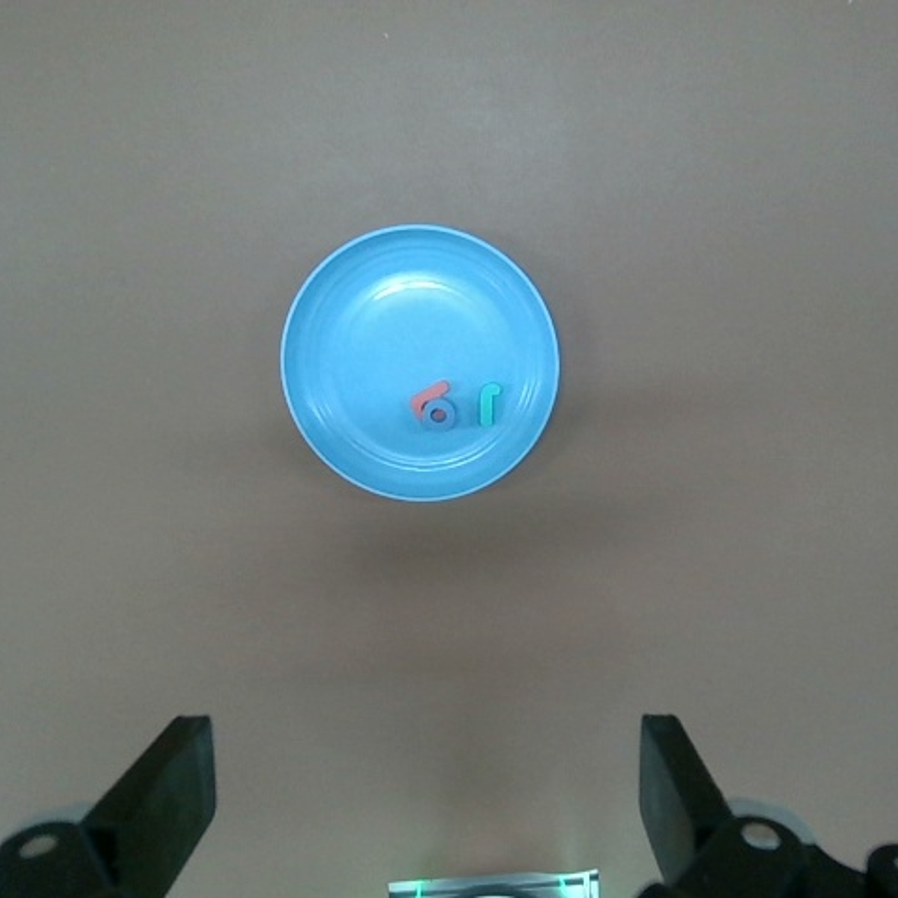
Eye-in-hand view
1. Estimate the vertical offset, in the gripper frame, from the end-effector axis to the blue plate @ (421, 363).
up by 9.8 centimeters
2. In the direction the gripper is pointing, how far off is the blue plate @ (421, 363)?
37.5 centimeters
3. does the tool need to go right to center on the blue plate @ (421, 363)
nope
